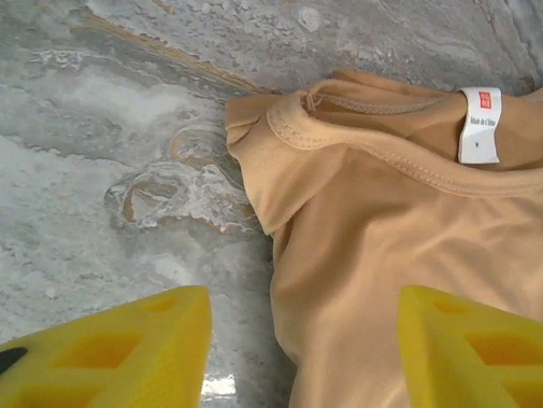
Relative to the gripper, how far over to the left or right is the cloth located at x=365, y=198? 2.4 centimetres to the right.
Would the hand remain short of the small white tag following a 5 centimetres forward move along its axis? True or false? True.
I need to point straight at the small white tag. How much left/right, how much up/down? 8.1 centimetres to the right, 1.1 centimetres up.
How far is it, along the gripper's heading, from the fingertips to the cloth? ~7.3 centimetres.
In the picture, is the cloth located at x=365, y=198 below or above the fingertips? Above.
